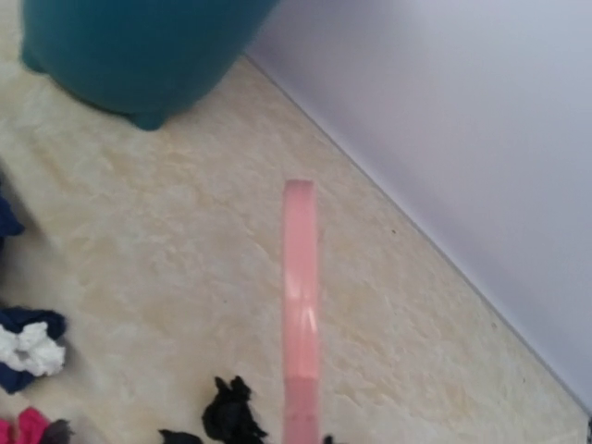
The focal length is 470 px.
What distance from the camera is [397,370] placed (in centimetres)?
40.7

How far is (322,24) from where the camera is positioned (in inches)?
21.77

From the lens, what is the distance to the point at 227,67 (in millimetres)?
405

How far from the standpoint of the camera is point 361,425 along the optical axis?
0.350 metres

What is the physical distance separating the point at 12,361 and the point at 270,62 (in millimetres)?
498

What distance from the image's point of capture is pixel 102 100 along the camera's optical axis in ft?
1.212

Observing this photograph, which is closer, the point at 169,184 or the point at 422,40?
the point at 169,184

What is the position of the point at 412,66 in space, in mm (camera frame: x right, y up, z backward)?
(140, 181, -522)

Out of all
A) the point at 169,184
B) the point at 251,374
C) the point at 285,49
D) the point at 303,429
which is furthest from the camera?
the point at 285,49

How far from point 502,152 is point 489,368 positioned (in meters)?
0.244

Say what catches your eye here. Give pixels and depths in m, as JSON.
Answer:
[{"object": "brush", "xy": [300, 305], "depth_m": 0.120}]

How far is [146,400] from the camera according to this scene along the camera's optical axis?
0.899ft

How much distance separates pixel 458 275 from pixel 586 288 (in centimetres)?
16.2

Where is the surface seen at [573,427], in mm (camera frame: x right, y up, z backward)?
(352, -257, -509)

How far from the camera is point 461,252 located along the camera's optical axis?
1.915 ft

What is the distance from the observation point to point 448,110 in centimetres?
52.2

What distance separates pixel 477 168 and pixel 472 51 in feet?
0.446

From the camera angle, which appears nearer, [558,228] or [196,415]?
[196,415]
